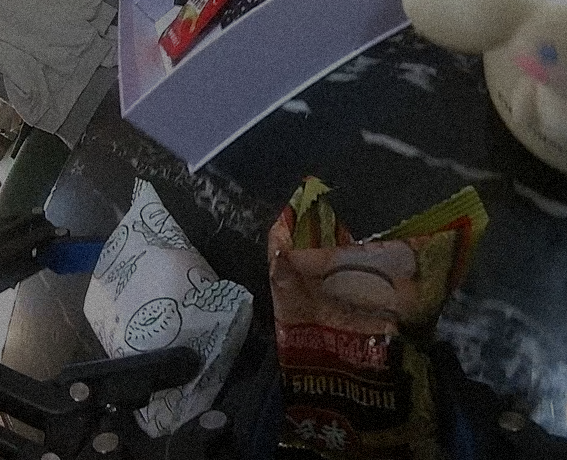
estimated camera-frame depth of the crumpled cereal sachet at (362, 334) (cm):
8.8
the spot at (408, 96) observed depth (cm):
16.4
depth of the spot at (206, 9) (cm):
24.0
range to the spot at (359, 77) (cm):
18.0
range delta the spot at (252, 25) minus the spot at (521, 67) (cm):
8.5
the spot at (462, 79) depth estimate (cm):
15.3
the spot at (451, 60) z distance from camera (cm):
15.9
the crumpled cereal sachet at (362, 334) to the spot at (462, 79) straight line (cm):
13.5
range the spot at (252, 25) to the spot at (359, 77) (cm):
6.3
